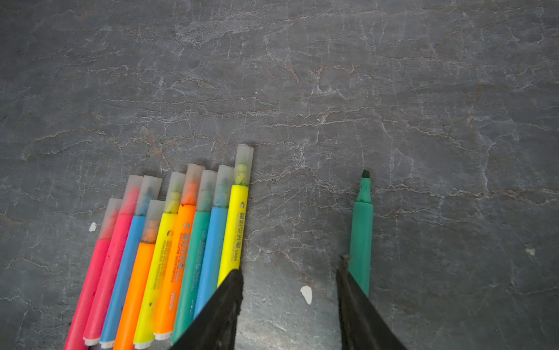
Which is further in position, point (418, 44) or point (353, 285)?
point (418, 44)

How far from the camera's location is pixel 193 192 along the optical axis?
18.0 centimetres

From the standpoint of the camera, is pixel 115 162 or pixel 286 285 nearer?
pixel 286 285

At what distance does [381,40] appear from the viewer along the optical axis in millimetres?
199

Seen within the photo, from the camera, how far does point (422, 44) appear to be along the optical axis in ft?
0.629

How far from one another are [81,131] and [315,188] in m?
0.278

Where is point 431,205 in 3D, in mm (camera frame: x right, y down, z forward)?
(115, 28, 157)

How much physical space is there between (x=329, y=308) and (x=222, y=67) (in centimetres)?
24.1

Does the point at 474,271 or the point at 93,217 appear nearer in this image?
the point at 474,271

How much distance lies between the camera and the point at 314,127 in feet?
0.617

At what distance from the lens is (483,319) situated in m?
0.136

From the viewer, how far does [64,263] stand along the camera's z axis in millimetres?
195

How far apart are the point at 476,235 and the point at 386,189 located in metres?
0.068

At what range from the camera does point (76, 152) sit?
225 mm

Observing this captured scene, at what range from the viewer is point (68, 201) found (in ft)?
0.693

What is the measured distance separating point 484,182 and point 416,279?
9.0cm

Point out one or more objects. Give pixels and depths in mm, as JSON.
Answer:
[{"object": "green pen", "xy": [361, 231], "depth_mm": 149}]

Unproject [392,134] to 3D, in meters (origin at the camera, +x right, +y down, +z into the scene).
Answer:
(0.094, -0.027, 0.175)
